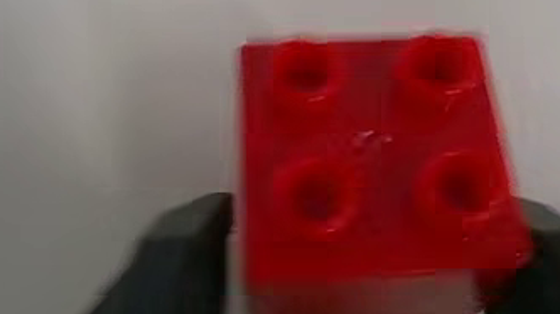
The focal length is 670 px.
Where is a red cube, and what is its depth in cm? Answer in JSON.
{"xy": [370, 179], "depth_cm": 7.9}
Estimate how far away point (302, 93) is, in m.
0.082
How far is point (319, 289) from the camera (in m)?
0.077
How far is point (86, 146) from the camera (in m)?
0.119
